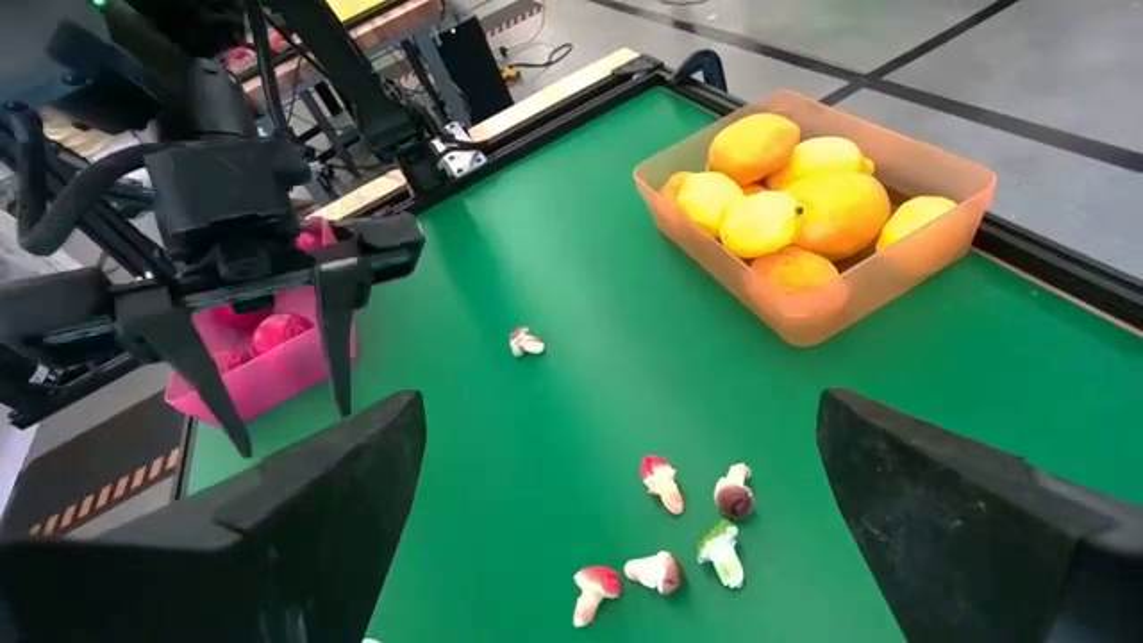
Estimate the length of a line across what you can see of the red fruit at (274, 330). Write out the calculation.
Physical span ≈ 5.6 cm
Edge pixels: (252, 342), (301, 316)
Apparent span = √((301 - 252)² + (342 - 316)²) = 55 px
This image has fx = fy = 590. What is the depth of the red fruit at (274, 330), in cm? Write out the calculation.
Distance from the camera = focal length × physical span / apparent span = 590 × 5.6 / 55 = 60.1 cm
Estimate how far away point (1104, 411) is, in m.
0.344
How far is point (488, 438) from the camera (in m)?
0.493
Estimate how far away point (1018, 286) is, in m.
0.421
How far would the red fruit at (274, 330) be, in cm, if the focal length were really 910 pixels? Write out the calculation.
Distance from the camera = focal length × physical span / apparent span = 910 × 5.6 / 55 = 92.7 cm
